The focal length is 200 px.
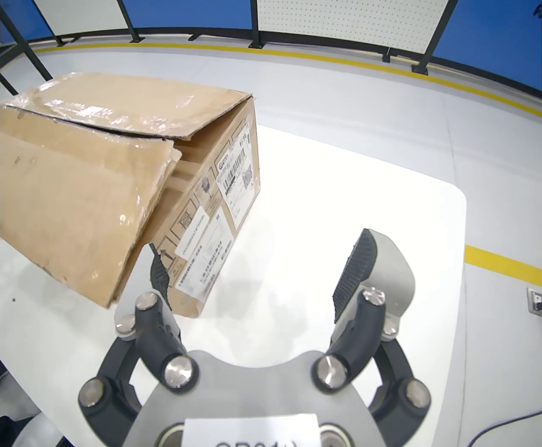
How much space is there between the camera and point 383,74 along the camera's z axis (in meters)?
1.625

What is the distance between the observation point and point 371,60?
67.97 inches

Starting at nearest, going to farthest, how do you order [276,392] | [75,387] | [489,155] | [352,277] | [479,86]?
1. [276,392]
2. [352,277]
3. [75,387]
4. [489,155]
5. [479,86]

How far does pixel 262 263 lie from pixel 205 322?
108 mm

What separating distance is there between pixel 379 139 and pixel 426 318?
1298 mm

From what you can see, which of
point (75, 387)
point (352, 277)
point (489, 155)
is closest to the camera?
point (352, 277)

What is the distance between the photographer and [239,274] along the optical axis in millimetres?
296

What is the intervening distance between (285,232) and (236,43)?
8.400 feet

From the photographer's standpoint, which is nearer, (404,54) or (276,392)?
(276,392)

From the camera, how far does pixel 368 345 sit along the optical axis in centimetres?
6.4

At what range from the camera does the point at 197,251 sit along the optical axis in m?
0.220

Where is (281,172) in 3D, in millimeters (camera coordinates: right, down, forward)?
(24, -84, 374)

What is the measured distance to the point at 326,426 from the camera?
4.8 cm

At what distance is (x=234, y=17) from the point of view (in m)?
1.837

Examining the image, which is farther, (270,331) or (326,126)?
(326,126)

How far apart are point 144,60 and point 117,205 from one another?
265.4 centimetres

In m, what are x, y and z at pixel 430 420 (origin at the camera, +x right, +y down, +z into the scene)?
(0.182, 0.226, 0.207)

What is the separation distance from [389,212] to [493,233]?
1.091 m

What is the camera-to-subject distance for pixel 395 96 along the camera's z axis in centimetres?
147.7

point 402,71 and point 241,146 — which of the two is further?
point 402,71

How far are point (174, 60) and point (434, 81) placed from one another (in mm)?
2344

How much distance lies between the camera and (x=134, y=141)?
156 millimetres

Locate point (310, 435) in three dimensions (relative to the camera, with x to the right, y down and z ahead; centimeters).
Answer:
(1.0, 5.0, 4.5)
